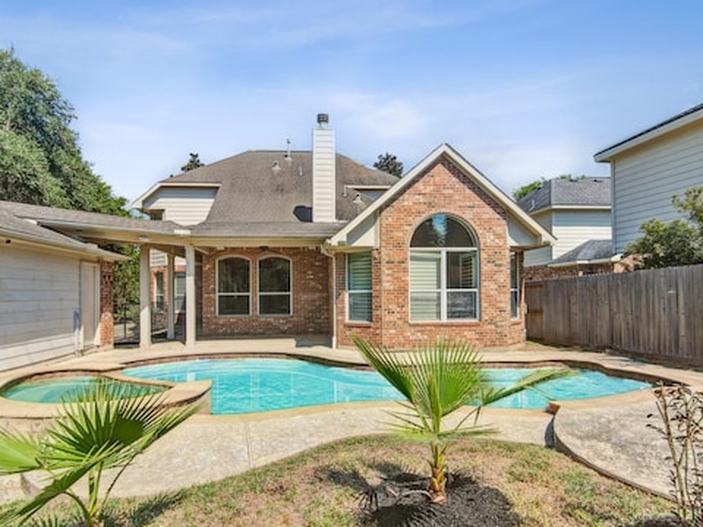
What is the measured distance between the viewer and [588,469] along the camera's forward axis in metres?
4.41

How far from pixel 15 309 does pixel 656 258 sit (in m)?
14.3

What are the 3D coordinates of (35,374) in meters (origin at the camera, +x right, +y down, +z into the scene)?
(-5.93, 2.07, 8.70)

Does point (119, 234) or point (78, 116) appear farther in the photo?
point (78, 116)

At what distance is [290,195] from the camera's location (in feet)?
60.6

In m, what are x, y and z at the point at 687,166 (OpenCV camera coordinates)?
(9.48, -2.76, 13.50)

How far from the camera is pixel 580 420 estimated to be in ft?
18.5

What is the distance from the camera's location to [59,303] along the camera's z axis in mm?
10940

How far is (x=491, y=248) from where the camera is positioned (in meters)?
12.1

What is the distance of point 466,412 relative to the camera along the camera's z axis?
6.55 metres

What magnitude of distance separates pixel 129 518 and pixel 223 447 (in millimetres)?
1709

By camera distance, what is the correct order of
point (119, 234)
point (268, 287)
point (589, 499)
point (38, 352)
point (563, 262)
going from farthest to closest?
point (563, 262)
point (268, 287)
point (119, 234)
point (38, 352)
point (589, 499)

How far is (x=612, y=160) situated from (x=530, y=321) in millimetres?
6500

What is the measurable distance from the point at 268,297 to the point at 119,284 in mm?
13105

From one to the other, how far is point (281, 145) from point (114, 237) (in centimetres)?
1113

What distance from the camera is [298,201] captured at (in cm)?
1829

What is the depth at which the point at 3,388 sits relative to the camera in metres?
7.58

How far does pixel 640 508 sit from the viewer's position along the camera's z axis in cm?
357

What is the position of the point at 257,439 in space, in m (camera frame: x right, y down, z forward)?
(-1.10, 2.03, 5.43)

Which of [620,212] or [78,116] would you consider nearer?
[620,212]

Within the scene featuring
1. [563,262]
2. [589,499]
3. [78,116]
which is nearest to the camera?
[589,499]

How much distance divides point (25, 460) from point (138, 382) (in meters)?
5.97
